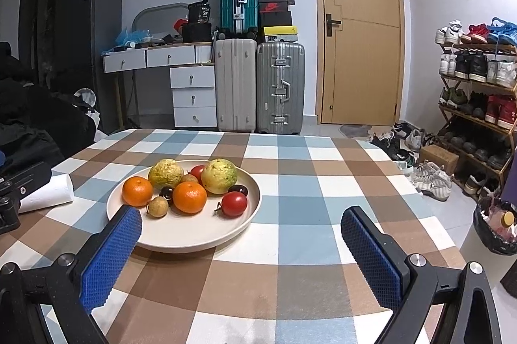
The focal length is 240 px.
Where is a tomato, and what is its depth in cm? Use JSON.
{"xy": [233, 204], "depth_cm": 29.6}
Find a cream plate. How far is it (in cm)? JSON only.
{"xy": [176, 233], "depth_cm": 26.9}
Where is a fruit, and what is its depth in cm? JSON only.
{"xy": [136, 188], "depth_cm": 30.5}
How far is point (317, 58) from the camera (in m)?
2.474
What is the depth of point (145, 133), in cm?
65.4
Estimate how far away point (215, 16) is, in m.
1.961
